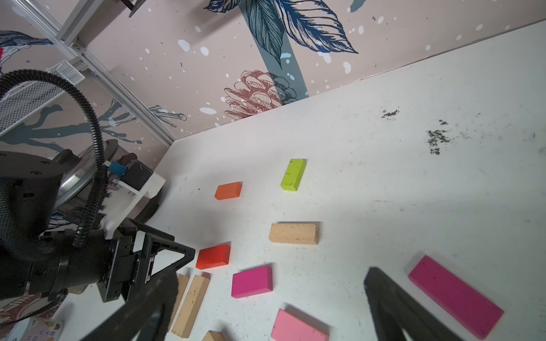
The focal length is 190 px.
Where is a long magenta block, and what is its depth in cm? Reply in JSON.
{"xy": [454, 300], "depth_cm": 17.7}
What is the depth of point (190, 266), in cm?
36.5
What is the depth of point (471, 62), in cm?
34.2
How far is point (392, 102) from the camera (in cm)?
37.4
